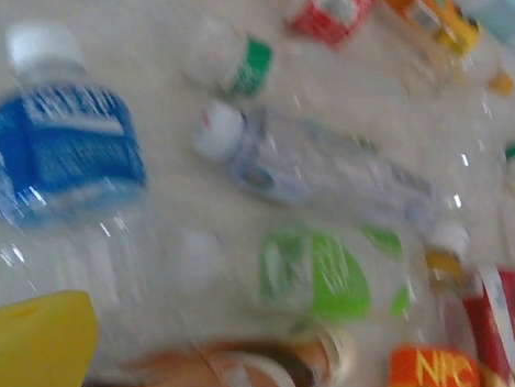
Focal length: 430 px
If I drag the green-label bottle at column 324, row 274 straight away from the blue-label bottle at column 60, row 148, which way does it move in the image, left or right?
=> right
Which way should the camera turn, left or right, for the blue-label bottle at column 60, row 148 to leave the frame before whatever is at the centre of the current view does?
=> right
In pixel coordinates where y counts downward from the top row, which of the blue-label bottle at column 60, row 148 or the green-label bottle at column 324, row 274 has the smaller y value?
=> the blue-label bottle
